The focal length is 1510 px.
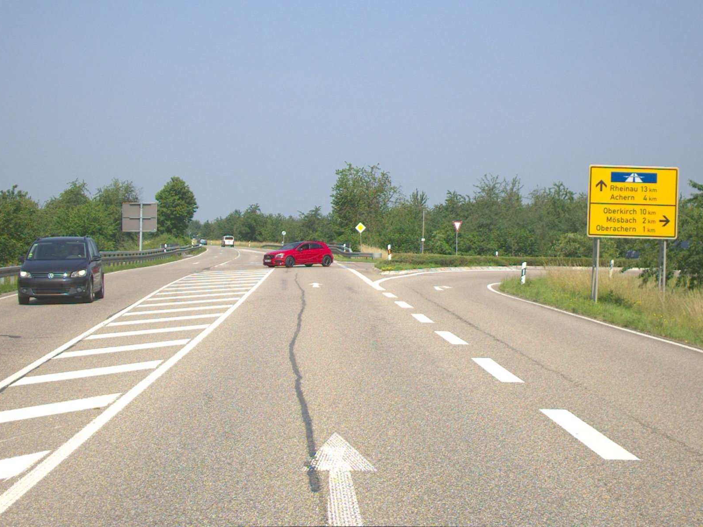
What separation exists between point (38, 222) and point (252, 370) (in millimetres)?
49627

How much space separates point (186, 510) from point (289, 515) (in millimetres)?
624

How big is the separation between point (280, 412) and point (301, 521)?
552cm

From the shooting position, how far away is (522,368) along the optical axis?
1958 centimetres

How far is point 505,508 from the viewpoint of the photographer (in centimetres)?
898

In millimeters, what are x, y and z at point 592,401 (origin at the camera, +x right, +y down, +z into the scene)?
(2503, 1422, 15650)

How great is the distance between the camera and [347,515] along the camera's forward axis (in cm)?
868

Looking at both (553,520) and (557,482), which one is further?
(557,482)

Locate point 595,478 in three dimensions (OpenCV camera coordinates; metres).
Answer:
(1.66, 1.45, 10.26)

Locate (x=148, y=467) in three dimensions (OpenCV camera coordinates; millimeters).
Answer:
(-1417, 1412, 10498)

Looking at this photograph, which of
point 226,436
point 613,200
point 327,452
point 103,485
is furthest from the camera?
point 613,200

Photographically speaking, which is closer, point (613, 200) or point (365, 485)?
point (365, 485)

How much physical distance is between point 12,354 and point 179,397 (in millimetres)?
6789

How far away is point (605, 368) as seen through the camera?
2002 centimetres

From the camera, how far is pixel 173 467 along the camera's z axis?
34.5 ft

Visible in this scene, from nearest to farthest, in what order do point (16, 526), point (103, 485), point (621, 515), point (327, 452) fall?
point (16, 526)
point (621, 515)
point (103, 485)
point (327, 452)

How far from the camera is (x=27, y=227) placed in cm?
6621

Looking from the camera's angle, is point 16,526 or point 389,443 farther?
point 389,443

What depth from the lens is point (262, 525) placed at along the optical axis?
829 cm

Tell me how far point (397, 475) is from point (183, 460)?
162cm

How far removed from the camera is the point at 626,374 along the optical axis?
19210 mm

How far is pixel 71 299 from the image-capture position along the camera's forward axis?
3668 centimetres

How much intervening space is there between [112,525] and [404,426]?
5008 mm
